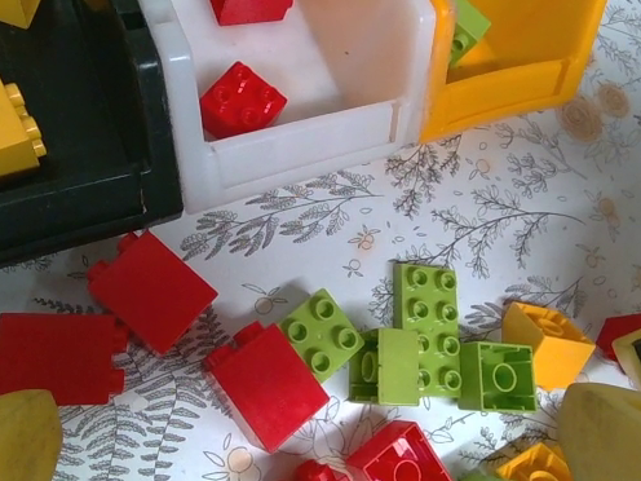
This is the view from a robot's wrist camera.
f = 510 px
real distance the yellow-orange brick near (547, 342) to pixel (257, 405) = 14.6 centimeters
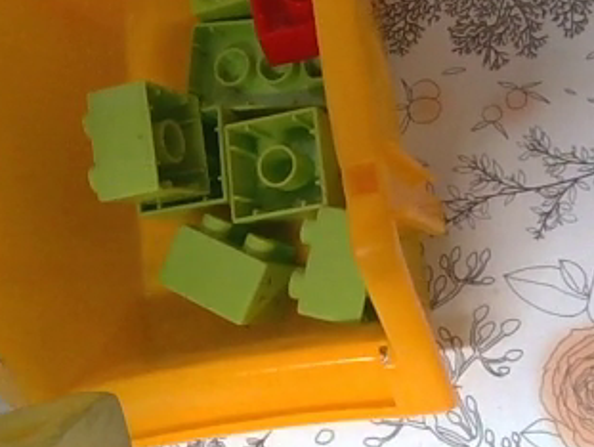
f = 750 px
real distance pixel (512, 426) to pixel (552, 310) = 3.6 centimeters
